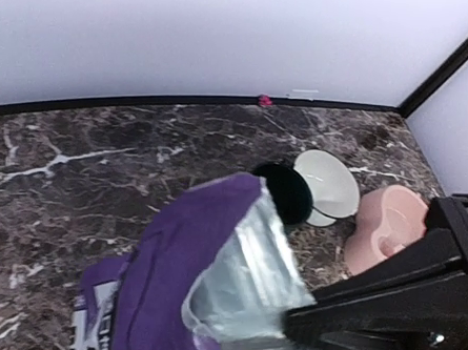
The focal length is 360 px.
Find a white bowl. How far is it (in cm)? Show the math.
Location: (332, 183)
Endpoints: (313, 150), (346, 216)
Size in pixels = √((346 - 313)² + (216 - 150)²) = 74 px
True size ≈ 10.7 cm
Depth = focal length × true size / size in pixels = 360 × 10.7 / 74 = 52.1 cm
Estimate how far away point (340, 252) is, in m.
0.524
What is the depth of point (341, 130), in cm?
66.8
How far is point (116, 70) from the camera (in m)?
0.478
